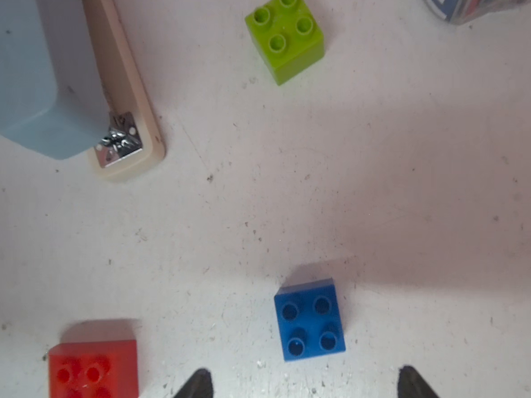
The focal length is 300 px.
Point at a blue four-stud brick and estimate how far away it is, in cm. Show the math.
Location: (310, 319)
Edges: (278, 325), (340, 314)
Size in the image = sqrt((340 - 278)**2 + (325 - 314)**2) = 63 px
Real size ~ 3.2 cm
Distance = focal length * real size / size in the image = 300 * 3.2 / 63 = 15.2 cm
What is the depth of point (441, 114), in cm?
17.4
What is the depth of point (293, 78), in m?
0.180
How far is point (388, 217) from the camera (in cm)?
17.3
